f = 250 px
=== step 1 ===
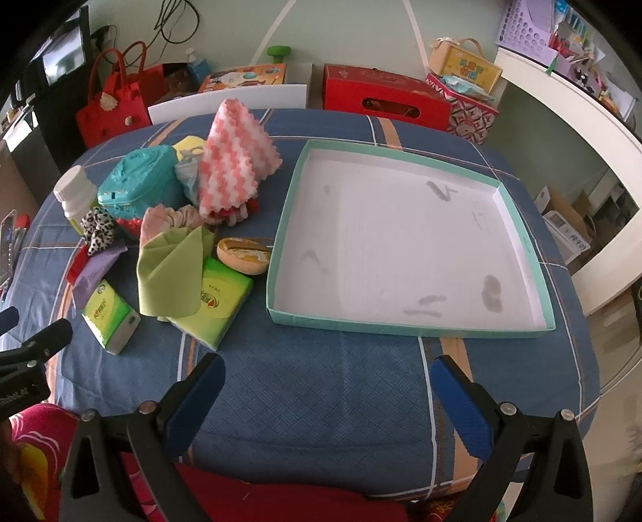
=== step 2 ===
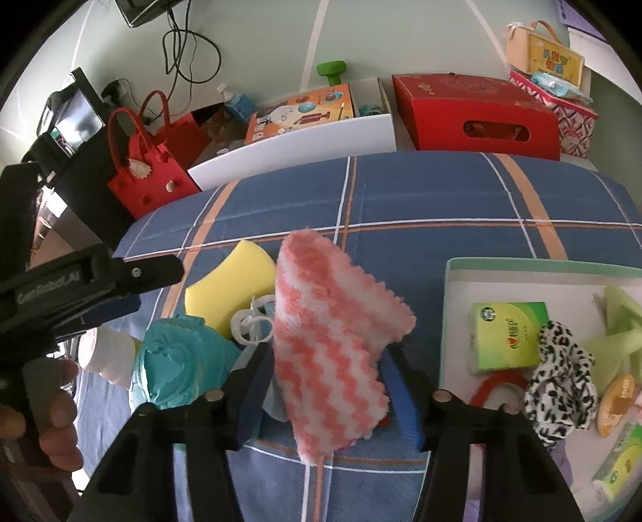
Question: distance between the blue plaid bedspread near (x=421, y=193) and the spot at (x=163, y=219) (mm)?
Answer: The blue plaid bedspread near (x=421, y=193) and the spot at (x=163, y=219) are 454 mm apart.

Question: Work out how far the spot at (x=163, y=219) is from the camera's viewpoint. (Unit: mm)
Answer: The spot at (x=163, y=219) is at a depth of 399 mm.

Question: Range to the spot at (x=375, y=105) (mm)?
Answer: The range from the camera to the spot at (x=375, y=105) is 445 mm.

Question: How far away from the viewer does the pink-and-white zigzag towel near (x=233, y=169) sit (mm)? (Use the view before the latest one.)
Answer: The z-distance from the camera to the pink-and-white zigzag towel near (x=233, y=169) is 224 mm.

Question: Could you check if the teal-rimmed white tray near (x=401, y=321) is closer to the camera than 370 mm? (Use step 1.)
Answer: Yes.

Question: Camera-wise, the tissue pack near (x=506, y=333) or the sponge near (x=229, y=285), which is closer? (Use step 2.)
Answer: The tissue pack near (x=506, y=333) and the sponge near (x=229, y=285) differ in depth, and the closer of them is the tissue pack.

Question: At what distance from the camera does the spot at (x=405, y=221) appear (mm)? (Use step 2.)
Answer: The camera's distance to the spot at (x=405, y=221) comes out to 232 mm.

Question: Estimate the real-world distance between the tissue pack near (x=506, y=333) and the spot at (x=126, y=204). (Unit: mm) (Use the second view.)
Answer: The tissue pack near (x=506, y=333) and the spot at (x=126, y=204) sit about 803 mm from each other.

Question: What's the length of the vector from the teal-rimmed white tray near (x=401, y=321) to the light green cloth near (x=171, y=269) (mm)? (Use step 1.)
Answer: The straight-line distance between the teal-rimmed white tray near (x=401, y=321) and the light green cloth near (x=171, y=269) is 194 mm.

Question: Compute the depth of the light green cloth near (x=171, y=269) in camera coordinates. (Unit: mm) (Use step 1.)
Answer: The z-distance from the camera to the light green cloth near (x=171, y=269) is 162 mm.

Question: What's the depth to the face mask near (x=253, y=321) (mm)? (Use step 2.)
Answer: The distance from the camera to the face mask near (x=253, y=321) is 153 mm.

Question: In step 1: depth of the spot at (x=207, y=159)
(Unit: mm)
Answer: The photo places the spot at (x=207, y=159) at a depth of 215 mm.

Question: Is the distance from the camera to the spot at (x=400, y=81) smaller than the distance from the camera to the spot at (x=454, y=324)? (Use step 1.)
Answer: No.

